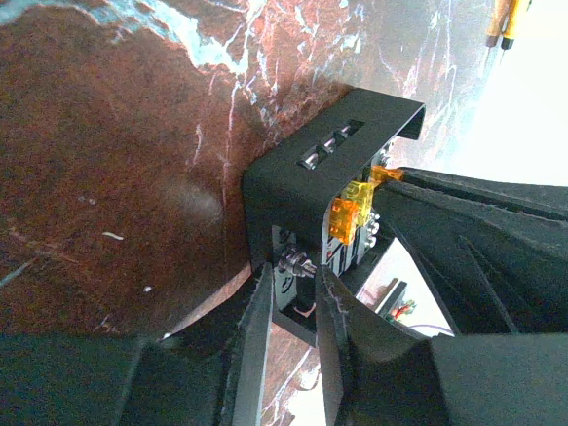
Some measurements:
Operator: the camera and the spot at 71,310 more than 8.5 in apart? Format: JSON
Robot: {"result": false}
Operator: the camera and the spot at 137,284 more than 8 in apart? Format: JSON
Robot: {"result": false}
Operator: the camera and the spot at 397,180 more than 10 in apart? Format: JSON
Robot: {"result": false}
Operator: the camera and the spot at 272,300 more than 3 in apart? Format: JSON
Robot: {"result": true}
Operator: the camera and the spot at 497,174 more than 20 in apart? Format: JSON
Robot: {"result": true}
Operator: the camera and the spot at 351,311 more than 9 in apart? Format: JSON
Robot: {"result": false}
